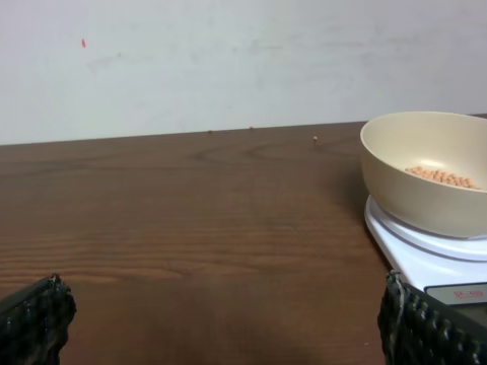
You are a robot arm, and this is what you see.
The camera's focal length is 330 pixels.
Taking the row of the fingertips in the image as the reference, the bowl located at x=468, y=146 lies above it.
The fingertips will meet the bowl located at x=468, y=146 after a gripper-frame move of 26.3 cm right, 4.9 cm down and 26.9 cm forward.
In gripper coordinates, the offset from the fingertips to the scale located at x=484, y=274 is 21.6 cm right, 11.8 cm down and 14.3 cm forward.
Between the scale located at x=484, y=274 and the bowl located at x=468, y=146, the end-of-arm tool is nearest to the scale.
